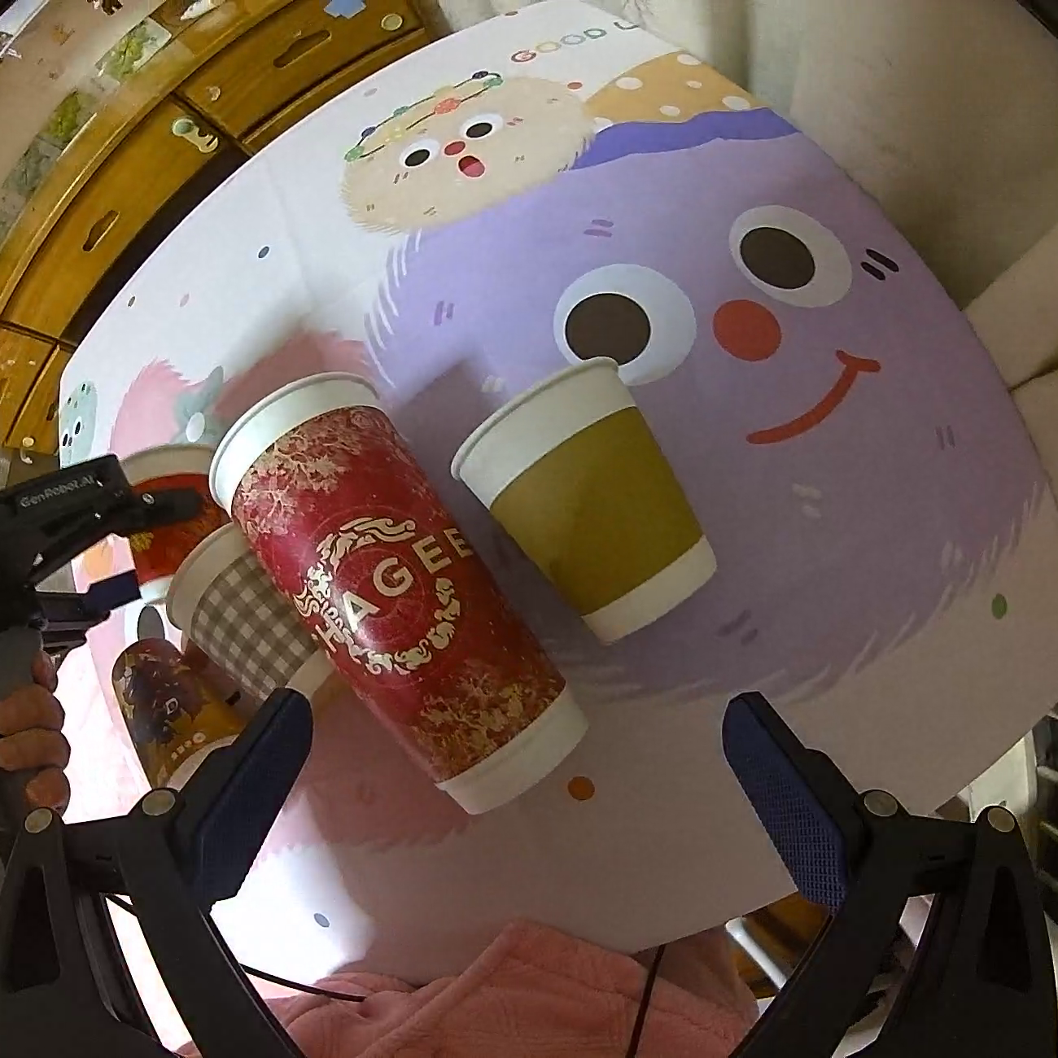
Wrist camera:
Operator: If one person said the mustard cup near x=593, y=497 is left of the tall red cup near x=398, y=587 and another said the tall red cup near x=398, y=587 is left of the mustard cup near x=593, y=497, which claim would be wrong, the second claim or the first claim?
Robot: the first claim
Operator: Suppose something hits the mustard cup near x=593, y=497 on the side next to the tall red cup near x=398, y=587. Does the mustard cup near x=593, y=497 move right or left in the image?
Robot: right
